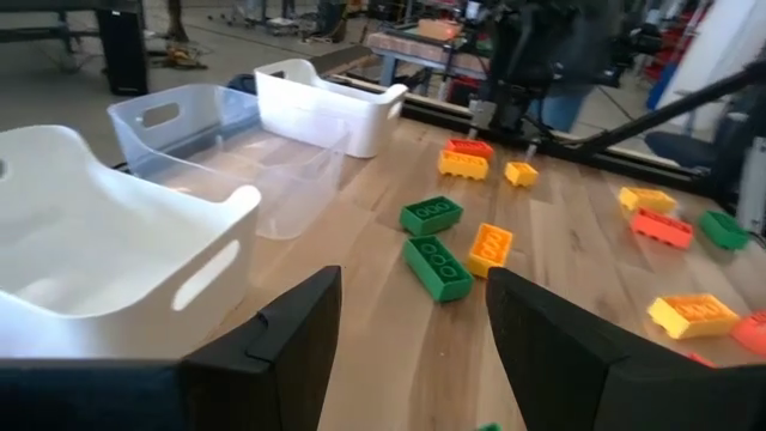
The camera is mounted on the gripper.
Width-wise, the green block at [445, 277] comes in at 3 cm.
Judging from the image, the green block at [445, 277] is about 7 cm long.
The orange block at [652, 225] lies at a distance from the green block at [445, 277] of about 33 cm.
